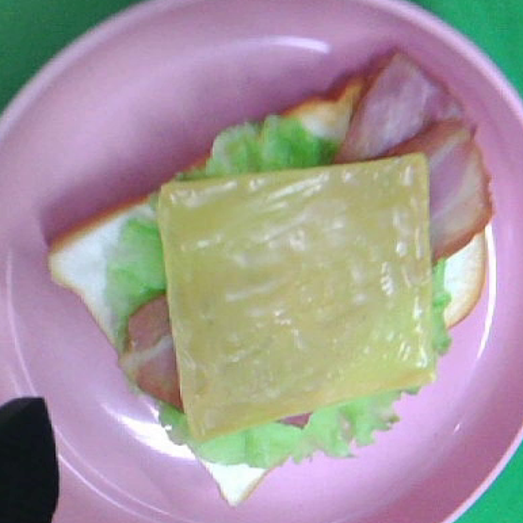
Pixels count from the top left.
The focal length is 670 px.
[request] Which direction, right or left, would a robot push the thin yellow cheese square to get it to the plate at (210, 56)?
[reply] left
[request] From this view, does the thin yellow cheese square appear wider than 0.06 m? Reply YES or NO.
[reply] YES
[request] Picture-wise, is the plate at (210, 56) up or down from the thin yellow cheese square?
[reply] up
